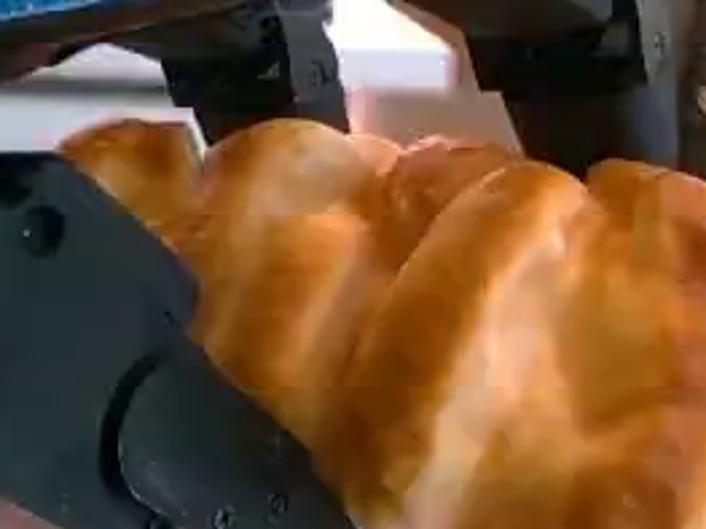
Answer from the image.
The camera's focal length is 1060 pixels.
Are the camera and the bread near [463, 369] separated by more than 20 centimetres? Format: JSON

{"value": false}

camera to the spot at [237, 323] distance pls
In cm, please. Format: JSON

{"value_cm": 13}

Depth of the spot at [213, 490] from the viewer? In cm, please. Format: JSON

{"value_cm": 11}

